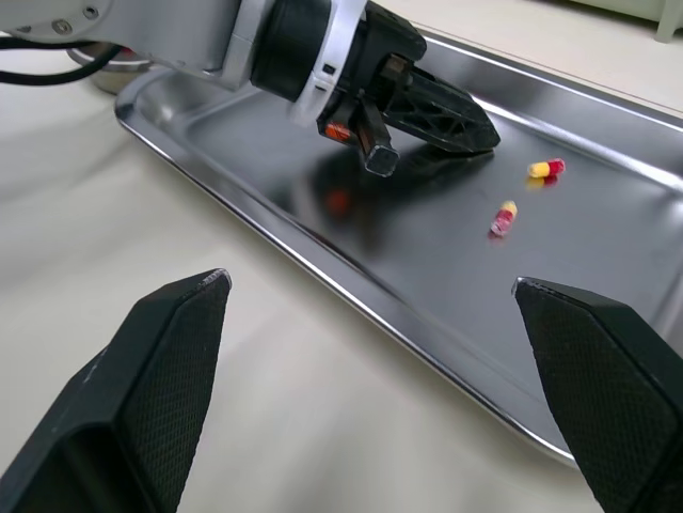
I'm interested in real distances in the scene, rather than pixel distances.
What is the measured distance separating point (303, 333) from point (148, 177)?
0.128 meters

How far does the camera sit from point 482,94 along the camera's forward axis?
0.273 metres

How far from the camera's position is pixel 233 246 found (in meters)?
0.186

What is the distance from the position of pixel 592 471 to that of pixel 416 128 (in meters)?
0.170

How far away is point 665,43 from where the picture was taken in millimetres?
348

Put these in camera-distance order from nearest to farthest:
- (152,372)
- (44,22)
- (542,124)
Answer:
(152,372)
(44,22)
(542,124)

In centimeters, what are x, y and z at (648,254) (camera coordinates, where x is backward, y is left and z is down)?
(-18.6, -13.9, -0.2)

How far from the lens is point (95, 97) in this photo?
274mm

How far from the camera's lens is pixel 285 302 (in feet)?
0.543

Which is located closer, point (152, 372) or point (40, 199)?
point (152, 372)

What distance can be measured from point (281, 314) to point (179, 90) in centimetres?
17.5

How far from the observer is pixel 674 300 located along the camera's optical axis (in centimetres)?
16.5

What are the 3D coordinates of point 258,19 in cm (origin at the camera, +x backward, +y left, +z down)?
(-16.9, 3.4, -9.8)

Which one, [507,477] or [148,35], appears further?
[148,35]

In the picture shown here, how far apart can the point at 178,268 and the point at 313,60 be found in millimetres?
106

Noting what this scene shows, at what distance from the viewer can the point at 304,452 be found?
0.421 ft

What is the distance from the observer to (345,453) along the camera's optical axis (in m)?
0.128

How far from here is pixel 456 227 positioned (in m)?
0.195

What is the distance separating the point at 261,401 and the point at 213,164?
13.6 cm

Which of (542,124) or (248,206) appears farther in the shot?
(542,124)

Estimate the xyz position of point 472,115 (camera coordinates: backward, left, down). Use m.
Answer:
(-0.216, -0.068, -0.075)

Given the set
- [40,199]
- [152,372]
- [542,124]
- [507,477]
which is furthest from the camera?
[542,124]

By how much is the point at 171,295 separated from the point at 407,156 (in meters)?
0.180
